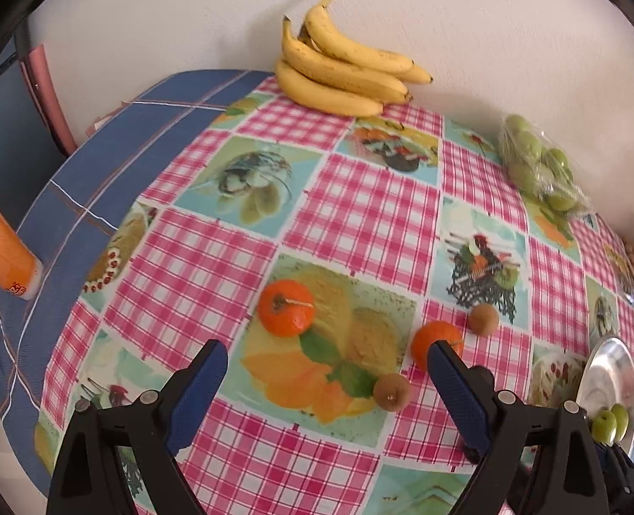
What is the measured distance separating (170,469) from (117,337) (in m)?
0.181

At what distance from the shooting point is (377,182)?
0.824ft

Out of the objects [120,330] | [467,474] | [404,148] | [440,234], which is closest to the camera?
[467,474]

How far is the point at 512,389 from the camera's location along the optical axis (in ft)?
0.511

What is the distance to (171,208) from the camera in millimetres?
227

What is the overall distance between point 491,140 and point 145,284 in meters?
0.510

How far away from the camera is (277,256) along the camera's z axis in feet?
0.675

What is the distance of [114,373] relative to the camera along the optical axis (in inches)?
5.81

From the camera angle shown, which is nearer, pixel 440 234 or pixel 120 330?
pixel 120 330

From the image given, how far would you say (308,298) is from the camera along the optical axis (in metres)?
0.162

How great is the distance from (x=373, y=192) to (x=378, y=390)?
0.177 m

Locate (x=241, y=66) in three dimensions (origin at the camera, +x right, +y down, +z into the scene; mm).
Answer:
(-152, -382, 405)

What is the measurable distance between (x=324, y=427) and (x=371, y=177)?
22.7 centimetres

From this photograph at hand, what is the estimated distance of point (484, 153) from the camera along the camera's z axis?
0.312 metres

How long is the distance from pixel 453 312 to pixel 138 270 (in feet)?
0.889

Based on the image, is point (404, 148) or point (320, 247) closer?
point (320, 247)

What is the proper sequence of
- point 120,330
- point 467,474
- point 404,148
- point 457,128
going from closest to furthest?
point 467,474 → point 120,330 → point 404,148 → point 457,128

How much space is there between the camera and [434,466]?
0.424ft

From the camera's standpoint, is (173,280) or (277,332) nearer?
(277,332)

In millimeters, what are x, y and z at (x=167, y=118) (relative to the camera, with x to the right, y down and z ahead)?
(-232, -218, 318)

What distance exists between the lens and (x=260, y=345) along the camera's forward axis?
17.2cm

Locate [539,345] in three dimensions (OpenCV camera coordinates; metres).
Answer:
(0.214, 0.082, 0.174)

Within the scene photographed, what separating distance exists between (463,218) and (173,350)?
0.288m
